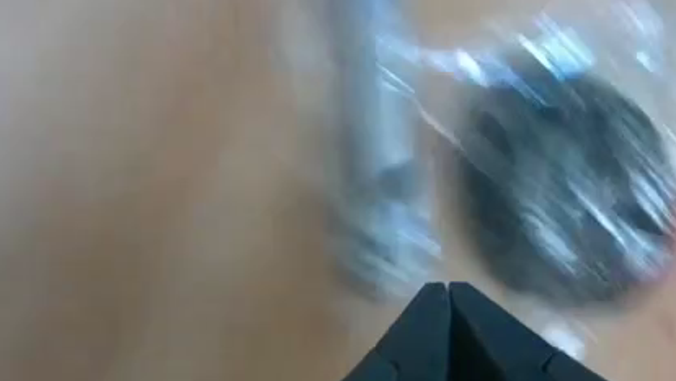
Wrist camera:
- Depth reading at the surface at column 137, row 164?
A: 49 centimetres
B: 23 centimetres
C: 11 centimetres
D: 5 centimetres
- C
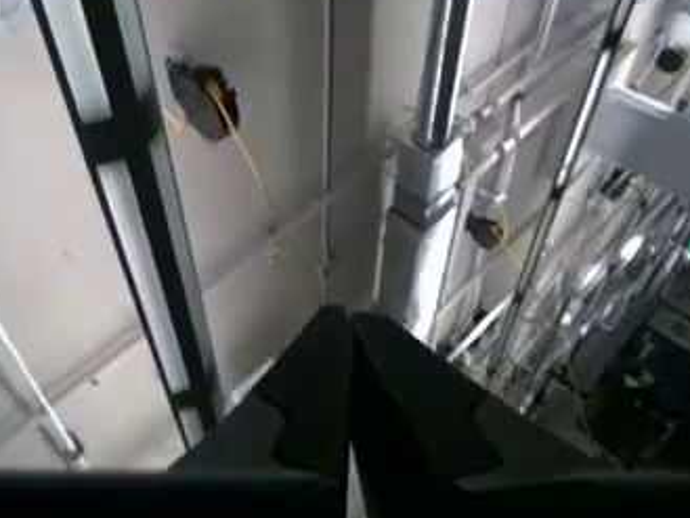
- Depth reading at the surface at column 319, row 368?
A: 8 centimetres
B: 3 centimetres
C: 2 centimetres
D: 5 centimetres
- A
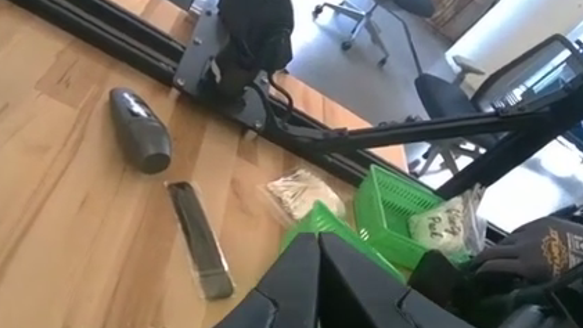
- Depth reading at the surface at column 479, row 53?
A: 448 centimetres
B: 221 centimetres
C: 1843 centimetres
D: 908 centimetres
- A
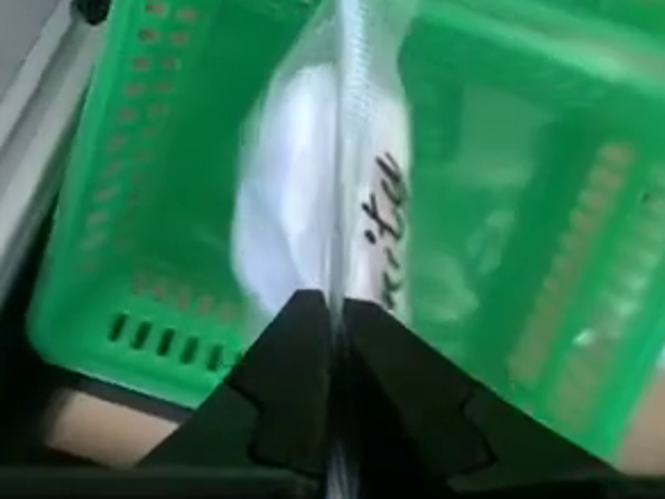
- Depth reading at the surface at column 427, row 167?
A: 61 centimetres
B: 38 centimetres
C: 23 centimetres
- C
